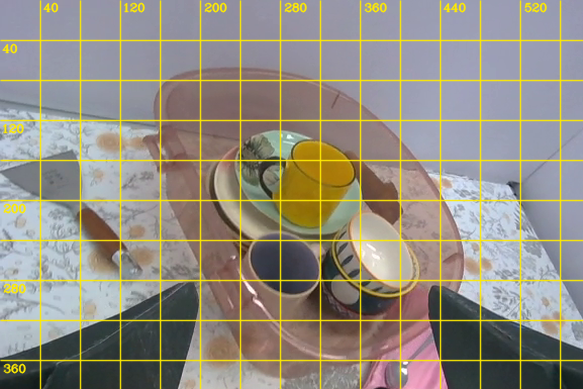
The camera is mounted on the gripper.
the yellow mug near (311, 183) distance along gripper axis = 281 mm.
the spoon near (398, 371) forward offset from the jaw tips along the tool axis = 131 mm.
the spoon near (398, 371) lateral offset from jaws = Right 113 mm.
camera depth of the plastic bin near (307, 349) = 346 mm.
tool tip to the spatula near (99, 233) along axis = 233 mm.
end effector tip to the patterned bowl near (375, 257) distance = 343 mm.
